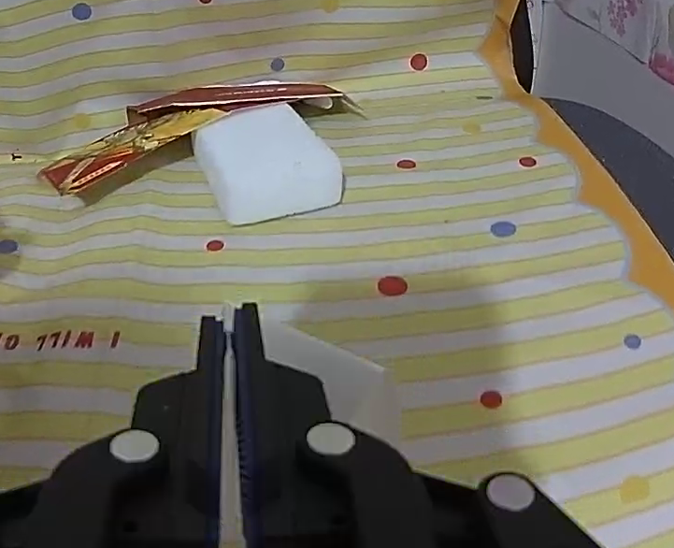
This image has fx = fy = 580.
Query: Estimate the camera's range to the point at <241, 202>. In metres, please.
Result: Roughly 0.312m from the viewpoint.
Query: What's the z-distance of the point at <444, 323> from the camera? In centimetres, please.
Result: I'd estimate 26.9cm.
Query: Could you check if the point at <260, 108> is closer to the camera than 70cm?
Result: yes
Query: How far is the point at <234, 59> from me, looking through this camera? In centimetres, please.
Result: I'd say 42.2cm.
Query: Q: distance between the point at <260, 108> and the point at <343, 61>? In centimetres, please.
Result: approx 11.4cm
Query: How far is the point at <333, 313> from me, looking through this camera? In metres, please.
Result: About 0.275m.
